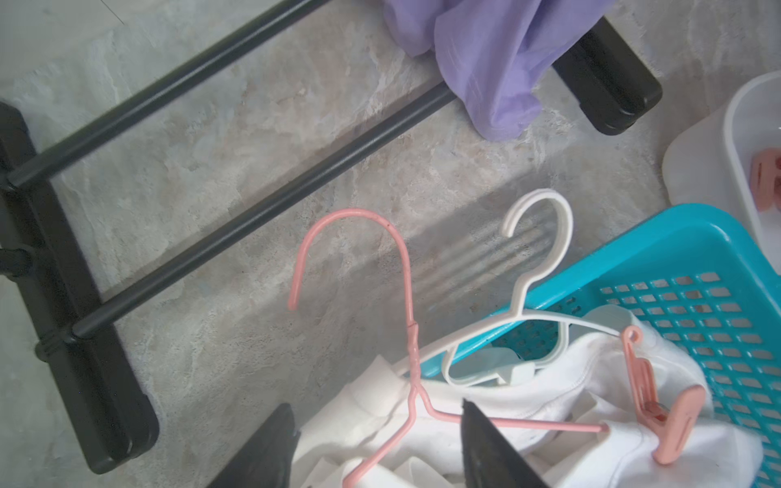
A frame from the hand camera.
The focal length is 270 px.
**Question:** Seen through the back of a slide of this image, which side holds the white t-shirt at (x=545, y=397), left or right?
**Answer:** Left

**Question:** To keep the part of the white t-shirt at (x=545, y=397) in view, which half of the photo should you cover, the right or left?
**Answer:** Left

